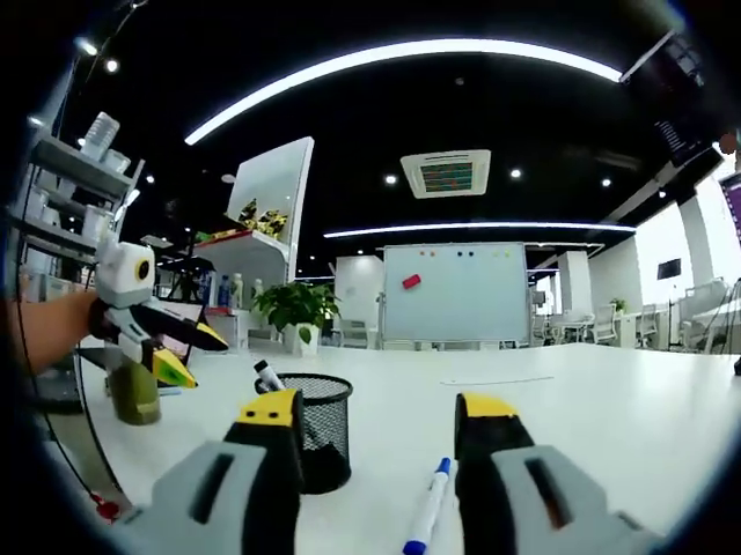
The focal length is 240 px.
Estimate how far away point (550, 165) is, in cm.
267.8
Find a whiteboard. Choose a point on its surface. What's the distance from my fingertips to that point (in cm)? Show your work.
Where the fingertips would meet: pixel (402, 377), depth ≈ 12.8 cm
Whiteboard: pixel (469, 297), depth ≈ 135.4 cm
Ahead = object depth - fingertip depth = 135.4 - 12.8 = 122.6 cm
Right of the fingertips ≈ 49.7 cm
Down from the fingertips ≈ 6.1 cm
Distance = sqrt(ahead^2 + right^2 + down^2) = sqrt(122.6^2 + 49.7^2 + 6.1^2) = 132.4 cm
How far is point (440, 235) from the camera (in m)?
5.162
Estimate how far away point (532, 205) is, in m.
3.755
